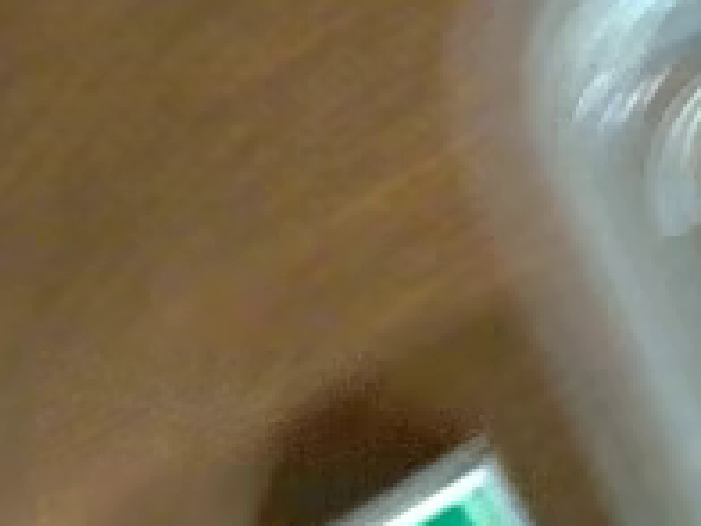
Pixel (477, 202) has a depth from the camera of 20.6cm.
Relative to the camera, pixel (692, 427) sits at a depth of 19.9cm.
From the lens, pixel (5, 352) is about 22.8cm away.
Pixel (688, 506) sits 19.9cm from the camera.
The camera is separated from pixel (51, 162) by 22.5cm.
In the real scene, pixel (5, 352) and pixel (692, 427) are separated by 12.7cm, point to point.
From the lens, pixel (141, 105) is about 22.0cm away.
